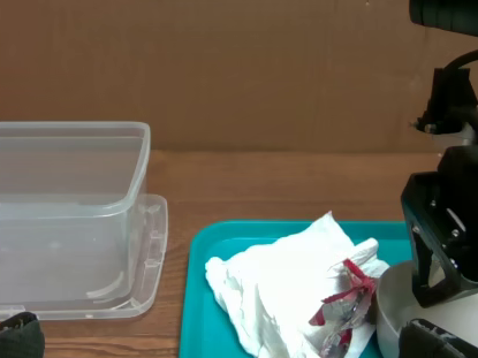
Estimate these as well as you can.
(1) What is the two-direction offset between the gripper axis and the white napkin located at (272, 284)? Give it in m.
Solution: To line the gripper up with the white napkin located at (272, 284) in its own frame, it should move 0.040 m to the right and 0.127 m down.
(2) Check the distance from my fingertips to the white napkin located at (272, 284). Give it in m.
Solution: The white napkin located at (272, 284) lies roughly 0.223 m from the fingertips.
